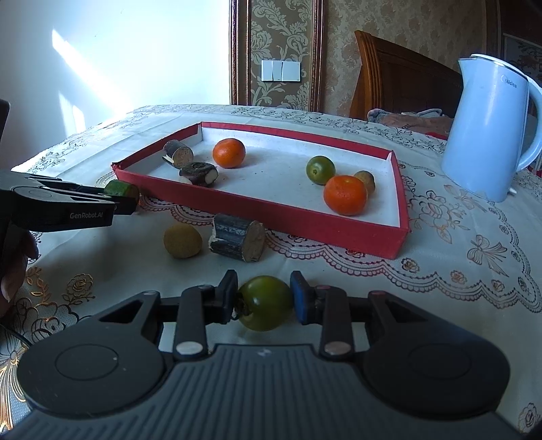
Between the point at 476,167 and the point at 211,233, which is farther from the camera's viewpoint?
the point at 476,167

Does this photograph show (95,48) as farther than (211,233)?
Yes

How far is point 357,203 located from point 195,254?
15.4 cm

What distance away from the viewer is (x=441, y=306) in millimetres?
149

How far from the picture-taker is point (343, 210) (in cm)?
23.5

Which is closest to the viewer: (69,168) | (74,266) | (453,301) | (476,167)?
(453,301)

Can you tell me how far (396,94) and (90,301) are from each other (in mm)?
1441

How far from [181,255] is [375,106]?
1.202m

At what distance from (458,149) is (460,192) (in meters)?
0.084

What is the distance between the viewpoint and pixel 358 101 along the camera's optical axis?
3.635 feet

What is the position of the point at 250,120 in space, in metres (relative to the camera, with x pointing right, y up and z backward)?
(-0.026, 0.205, -0.527)

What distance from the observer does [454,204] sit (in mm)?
264

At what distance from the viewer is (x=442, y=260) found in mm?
189

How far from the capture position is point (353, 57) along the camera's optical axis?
1034 mm

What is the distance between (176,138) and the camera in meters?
0.365

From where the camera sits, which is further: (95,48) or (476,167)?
(95,48)

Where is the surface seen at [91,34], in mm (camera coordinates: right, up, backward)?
(-651, 684, -603)

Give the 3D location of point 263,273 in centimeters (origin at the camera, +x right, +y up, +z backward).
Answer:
(0.1, -4.4, -18.5)

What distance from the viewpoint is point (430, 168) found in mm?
363

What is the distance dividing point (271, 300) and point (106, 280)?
0.140 meters

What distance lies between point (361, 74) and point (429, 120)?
1.439 ft

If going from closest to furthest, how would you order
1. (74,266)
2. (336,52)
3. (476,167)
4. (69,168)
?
1. (74,266)
2. (476,167)
3. (69,168)
4. (336,52)

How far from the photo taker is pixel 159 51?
29.88 inches
